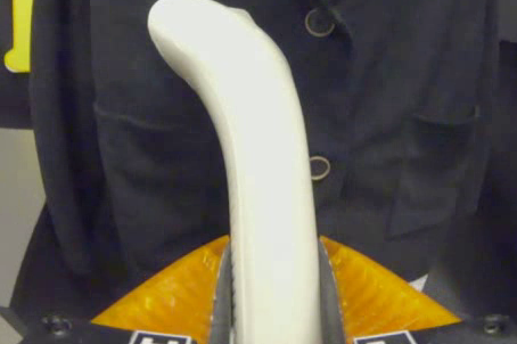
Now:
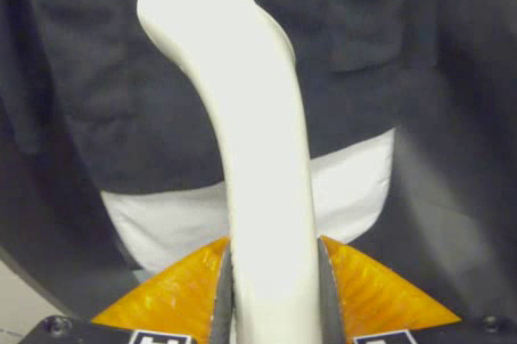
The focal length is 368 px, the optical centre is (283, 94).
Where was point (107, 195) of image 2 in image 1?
hidden
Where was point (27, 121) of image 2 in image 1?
[77, 240]
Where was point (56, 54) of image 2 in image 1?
[124, 209]
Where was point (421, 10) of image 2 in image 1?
[476, 169]
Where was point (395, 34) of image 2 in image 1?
[451, 200]
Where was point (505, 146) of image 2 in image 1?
out of view
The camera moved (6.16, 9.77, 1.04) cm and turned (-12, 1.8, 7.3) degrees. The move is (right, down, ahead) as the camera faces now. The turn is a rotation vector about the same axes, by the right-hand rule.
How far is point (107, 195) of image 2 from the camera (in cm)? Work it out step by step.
In image 1: hidden, so can't triangulate
Depth ≈ 32.1 cm
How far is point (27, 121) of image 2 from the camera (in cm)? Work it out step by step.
In image 1: (77, 240)
Lens distortion: too large to triangulate
Depth ≈ 27.9 cm
